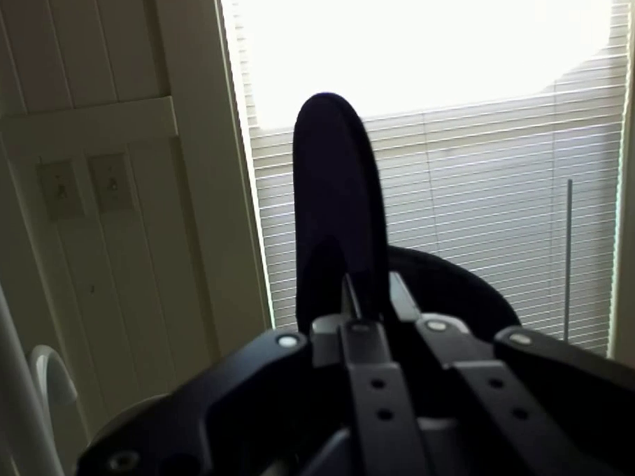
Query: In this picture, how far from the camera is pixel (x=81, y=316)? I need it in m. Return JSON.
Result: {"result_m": 1.000}
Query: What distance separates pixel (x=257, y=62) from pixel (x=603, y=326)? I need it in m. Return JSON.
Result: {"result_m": 1.069}
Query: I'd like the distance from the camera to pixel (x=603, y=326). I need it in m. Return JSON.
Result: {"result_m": 1.347}
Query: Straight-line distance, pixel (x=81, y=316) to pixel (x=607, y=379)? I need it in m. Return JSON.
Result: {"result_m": 1.047}
